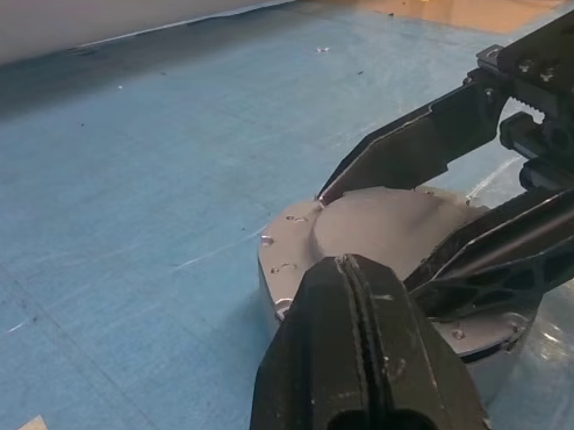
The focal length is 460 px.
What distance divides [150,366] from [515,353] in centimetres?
12.0

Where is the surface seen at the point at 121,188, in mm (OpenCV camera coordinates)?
(-94, -15, 260)

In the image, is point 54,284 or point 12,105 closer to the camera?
point 54,284

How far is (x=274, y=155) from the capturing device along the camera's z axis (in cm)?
29.1

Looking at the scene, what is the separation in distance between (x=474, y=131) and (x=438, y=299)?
81mm

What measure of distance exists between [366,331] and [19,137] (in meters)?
0.323

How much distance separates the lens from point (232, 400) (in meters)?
0.152

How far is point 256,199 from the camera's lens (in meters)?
0.250

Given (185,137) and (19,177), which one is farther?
(185,137)

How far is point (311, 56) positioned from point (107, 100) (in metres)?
0.200

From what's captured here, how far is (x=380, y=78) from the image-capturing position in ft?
1.329

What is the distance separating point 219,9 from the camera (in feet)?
1.868

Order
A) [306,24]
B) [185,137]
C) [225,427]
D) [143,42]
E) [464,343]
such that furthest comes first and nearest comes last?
[306,24]
[143,42]
[185,137]
[225,427]
[464,343]

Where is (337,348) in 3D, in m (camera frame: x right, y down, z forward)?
(0.007, 0.019, 0.065)

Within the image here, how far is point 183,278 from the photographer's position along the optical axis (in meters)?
0.200

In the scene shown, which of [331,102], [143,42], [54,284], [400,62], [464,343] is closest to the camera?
[464,343]

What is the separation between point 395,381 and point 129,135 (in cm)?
29.3

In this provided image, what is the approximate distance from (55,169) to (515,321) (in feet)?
0.866

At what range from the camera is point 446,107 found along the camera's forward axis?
163 mm

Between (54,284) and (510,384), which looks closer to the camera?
(510,384)

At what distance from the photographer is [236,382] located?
6.18 inches

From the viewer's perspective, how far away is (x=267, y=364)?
69 mm

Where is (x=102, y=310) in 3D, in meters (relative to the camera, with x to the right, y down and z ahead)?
(-0.075, 0.039, 0.185)
